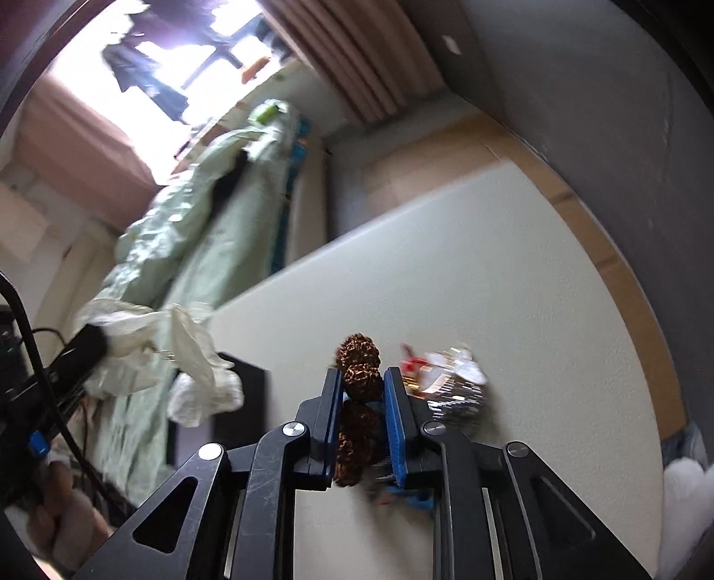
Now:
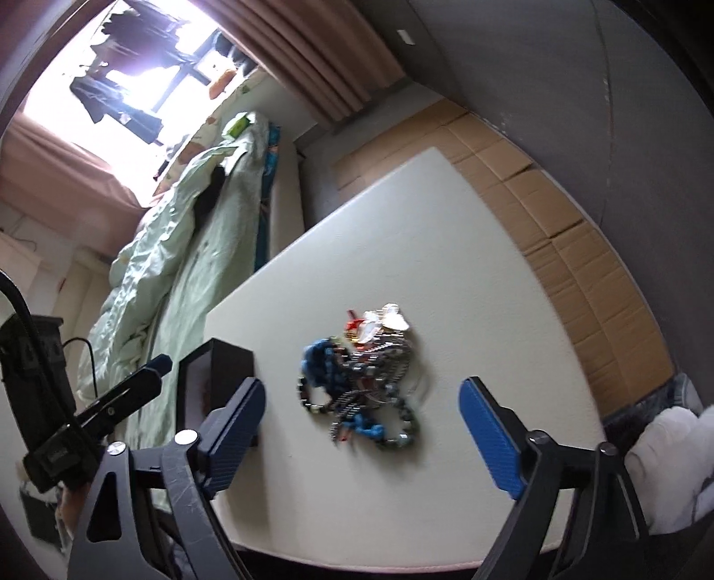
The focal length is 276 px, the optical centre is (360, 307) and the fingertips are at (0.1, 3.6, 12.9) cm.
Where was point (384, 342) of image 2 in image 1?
[453, 396]
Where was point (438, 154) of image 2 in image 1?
[518, 168]
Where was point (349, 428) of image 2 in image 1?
[392, 494]
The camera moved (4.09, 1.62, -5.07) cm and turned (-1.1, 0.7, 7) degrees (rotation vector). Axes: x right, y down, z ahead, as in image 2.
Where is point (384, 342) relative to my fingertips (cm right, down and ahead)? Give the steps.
Same point in image 1: (453, 396)
Lens distortion: too large to triangulate
Depth ≈ 20.1 cm
Right of the camera = (x - centre x) · depth / focal length = (384 - 360) · 20.1 / 276 = 1.7 cm
Down from the camera = (y - centre y) · depth / focal length = (342 - 307) · 20.1 / 276 = 2.5 cm
Offset = (right, down, depth) - fingertips = (1.7, 2.5, 20.1) - (0.1, 3.6, 12.9) = (1.6, -1.1, 7.2) cm
Between the fingers? no
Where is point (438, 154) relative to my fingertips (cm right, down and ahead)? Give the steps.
Same point in image 1: (518, 168)
Lens distortion: too large to triangulate
Depth ≈ 24.5 cm
Right of the camera ≈ 8.1 cm
Down from the camera ≈ -15.8 cm
Offset = (right, down, depth) - fingertips = (8.1, -15.8, 24.5) - (0.1, 3.6, 12.9) = (8.0, -19.4, 11.6) cm
Between the fingers? no
